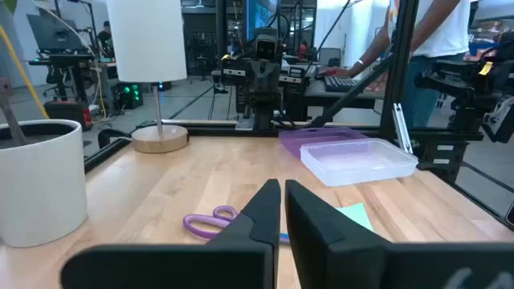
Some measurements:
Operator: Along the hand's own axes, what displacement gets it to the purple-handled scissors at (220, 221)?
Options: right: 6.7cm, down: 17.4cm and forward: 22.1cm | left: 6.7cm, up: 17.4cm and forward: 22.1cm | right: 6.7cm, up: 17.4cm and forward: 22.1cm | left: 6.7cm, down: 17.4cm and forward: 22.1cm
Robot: left: 6.7cm, down: 17.4cm and forward: 22.1cm
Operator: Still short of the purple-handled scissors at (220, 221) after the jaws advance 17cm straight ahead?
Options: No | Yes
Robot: Yes
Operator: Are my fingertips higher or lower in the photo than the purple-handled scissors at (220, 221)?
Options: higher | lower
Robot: higher
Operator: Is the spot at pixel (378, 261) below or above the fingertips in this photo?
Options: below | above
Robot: below
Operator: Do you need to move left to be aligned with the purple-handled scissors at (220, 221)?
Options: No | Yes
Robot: Yes
